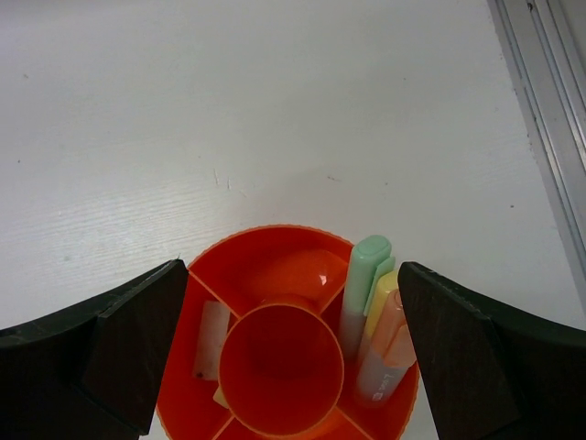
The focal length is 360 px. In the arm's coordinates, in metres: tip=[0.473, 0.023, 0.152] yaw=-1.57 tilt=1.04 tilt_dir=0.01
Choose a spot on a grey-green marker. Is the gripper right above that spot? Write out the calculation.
Grey-green marker: pixel (373, 249)
Spot straight below the gripper: (294, 277)
Gap right in the image ≈ 0.038 m
Gap up in the image ≈ 0.010 m
Image right, in the arm's axes = (cos(yaw), sin(yaw)) = (cos(-1.57), sin(-1.57)) = (0.001, -1.000)
Image up, in the arm's axes = (-sin(yaw), cos(yaw)) = (1.000, 0.001)
Move = gap right × image right + gap up × image up = 0.038 × (0.001, -1.000) + 0.010 × (1.000, 0.001) = (0.010, -0.038) m
Goal = tip + move = (0.473, 0.023) + (0.010, -0.038) = (0.483, -0.015) m
Length of the move = √(0.010² + (-0.038)²) = 0.039 m
Lined up (within 0.02 m)? 0.039 ≥ 0.02, so no
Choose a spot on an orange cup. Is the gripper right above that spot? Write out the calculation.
Orange cup: pixel (267, 399)
Spot straight below the gripper: (294, 277)
Gap right in the image ≈ -0.014 m
Gap up in the image ≈ -0.066 m
Image right, in the arm's axes = (cos(yaw), sin(yaw)) = (cos(-1.57), sin(-1.57)) = (0.001, -1.000)
Image up, in the arm's axes = (-sin(yaw), cos(yaw)) = (1.000, 0.001)
Move = gap right × image right + gap up × image up = -0.014 × (0.001, -1.000) + (-0.066) × (1.000, 0.001) = (-0.066, 0.014) m
Goal = tip + move = (0.473, 0.023) + (-0.066, 0.014) = (0.407, 0.037) m
Length of the move = √((-0.066)² + 0.014²) = 0.067 m
Lined up (within 0.02 m)? 0.067 ≥ 0.02, so no
